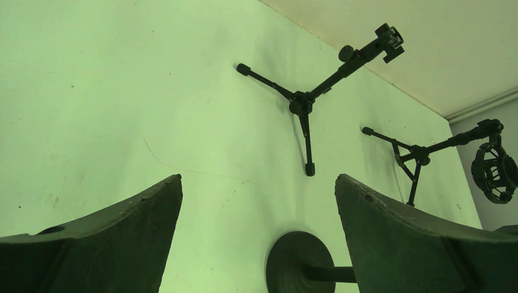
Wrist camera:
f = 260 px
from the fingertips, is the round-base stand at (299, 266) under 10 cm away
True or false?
false
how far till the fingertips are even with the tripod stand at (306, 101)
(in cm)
25.5
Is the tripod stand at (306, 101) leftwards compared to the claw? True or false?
false
